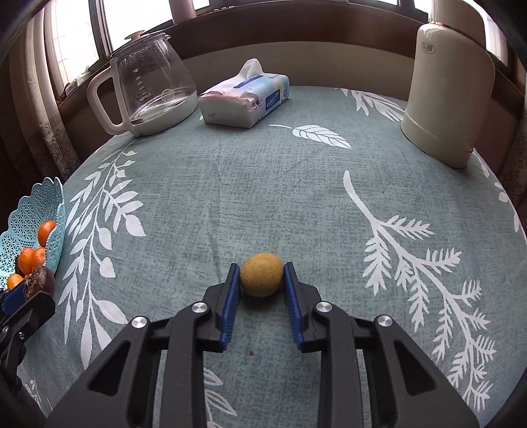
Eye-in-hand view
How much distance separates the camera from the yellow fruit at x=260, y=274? The camera is 4.3in from the yellow fruit at x=260, y=274.
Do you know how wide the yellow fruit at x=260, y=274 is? Approximately 1.0in.
